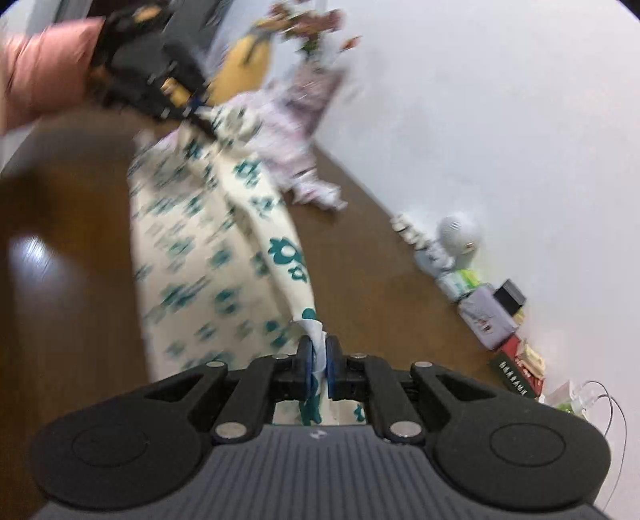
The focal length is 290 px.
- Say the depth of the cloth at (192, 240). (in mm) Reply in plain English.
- The distance from the camera to the cloth at (192, 240) is 317 mm.
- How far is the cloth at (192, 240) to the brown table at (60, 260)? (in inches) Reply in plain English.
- The straight-line distance between the cloth at (192, 240) and the brown table at (60, 260) is 6.1 in.
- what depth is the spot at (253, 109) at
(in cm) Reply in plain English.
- The camera sees the spot at (253, 109) at a depth of 50.5 cm.
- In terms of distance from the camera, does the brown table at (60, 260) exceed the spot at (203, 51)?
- No
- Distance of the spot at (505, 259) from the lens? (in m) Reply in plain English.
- The camera is separated from the spot at (505, 259) by 0.478 m.
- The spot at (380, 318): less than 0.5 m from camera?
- Yes
